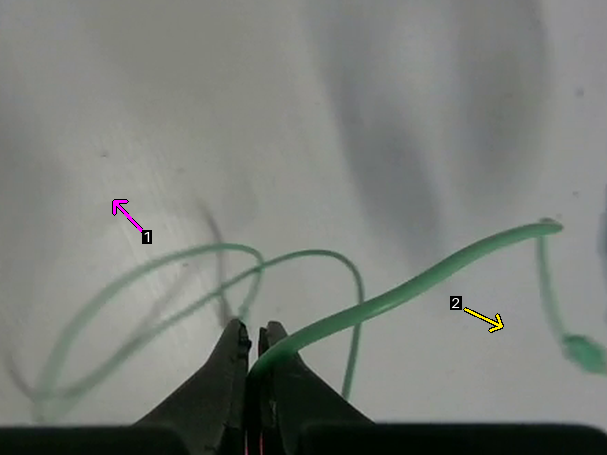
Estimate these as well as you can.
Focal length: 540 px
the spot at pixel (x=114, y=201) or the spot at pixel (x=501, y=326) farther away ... spot at pixel (x=501, y=326)
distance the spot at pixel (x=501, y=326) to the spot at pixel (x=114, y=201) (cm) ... 36.4
